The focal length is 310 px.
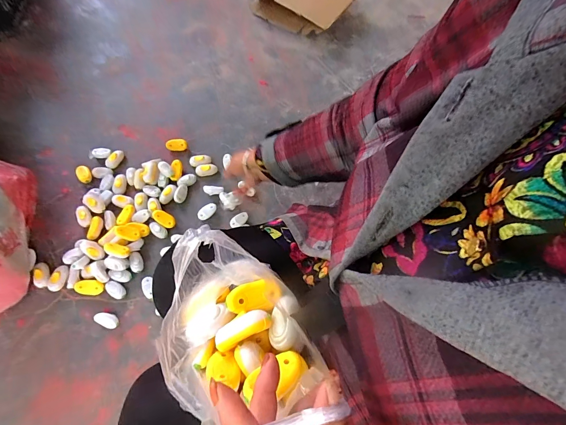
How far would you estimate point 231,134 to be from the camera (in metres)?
0.94

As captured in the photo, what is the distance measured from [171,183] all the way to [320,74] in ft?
2.13

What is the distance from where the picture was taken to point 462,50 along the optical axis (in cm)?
19.7

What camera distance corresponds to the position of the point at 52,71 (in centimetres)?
104.4

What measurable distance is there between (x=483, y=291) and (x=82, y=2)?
1621mm

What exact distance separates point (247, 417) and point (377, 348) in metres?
0.10

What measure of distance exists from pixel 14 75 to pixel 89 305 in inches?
32.38

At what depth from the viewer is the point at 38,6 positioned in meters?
1.14

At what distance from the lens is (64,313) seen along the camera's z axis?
2.331 feet

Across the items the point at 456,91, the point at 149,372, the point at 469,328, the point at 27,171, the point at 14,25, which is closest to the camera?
the point at 469,328

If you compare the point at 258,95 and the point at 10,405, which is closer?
the point at 10,405

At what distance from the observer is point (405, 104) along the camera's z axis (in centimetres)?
23.2

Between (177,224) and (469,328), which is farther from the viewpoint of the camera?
(177,224)

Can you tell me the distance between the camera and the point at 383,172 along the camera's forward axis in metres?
0.23

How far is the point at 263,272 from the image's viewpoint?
33.6cm

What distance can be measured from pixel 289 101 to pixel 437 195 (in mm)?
907

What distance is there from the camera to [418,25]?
1249 millimetres

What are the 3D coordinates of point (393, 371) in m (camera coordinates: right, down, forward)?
(0.070, 0.100, 0.193)

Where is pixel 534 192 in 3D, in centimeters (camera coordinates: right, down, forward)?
(11.1, -0.9, 13.5)

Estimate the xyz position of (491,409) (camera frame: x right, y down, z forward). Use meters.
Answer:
(0.101, 0.095, 0.148)

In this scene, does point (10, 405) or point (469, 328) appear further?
point (10, 405)

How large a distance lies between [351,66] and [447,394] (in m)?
1.16

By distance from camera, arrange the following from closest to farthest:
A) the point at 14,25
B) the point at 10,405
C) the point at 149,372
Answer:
the point at 149,372 → the point at 10,405 → the point at 14,25
